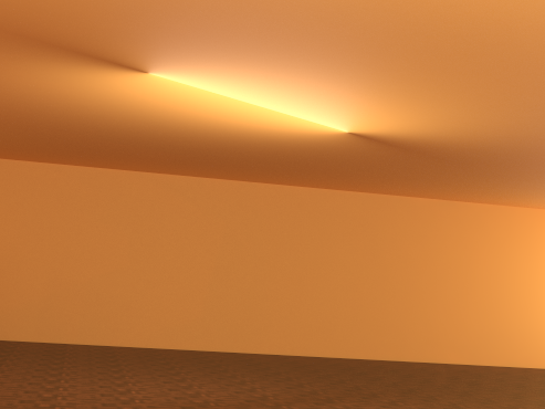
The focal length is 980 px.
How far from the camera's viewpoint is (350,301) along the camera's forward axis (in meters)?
10.0

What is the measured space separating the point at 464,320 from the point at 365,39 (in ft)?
22.1

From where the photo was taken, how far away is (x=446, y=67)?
14.3 ft

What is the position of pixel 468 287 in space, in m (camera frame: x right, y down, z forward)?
(2.07, 0.88, 10.26)

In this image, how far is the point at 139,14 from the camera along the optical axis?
3887mm

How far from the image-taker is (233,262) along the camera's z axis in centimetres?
980

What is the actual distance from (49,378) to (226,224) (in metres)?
3.73

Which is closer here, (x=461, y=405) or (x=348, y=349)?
(x=461, y=405)

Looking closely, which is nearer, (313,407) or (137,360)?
(313,407)

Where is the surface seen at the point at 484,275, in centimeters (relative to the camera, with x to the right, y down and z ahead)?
(225, 76, 1030)

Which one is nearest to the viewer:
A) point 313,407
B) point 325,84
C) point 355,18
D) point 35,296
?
point 355,18

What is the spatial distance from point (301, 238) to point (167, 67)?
5290mm

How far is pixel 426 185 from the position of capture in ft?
29.6

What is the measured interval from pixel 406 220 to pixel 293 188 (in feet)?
4.08

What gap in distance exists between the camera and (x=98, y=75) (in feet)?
16.9

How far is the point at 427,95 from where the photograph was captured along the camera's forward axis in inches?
196

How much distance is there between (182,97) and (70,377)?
6.97 feet

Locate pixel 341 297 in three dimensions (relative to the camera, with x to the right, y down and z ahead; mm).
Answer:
(703, 958, 9992)

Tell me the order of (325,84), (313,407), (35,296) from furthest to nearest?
(35,296), (313,407), (325,84)

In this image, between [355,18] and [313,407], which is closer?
[355,18]

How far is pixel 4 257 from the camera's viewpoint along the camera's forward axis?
30.8ft

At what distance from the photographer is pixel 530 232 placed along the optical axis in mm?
10431

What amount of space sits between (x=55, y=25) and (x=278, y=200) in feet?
19.3
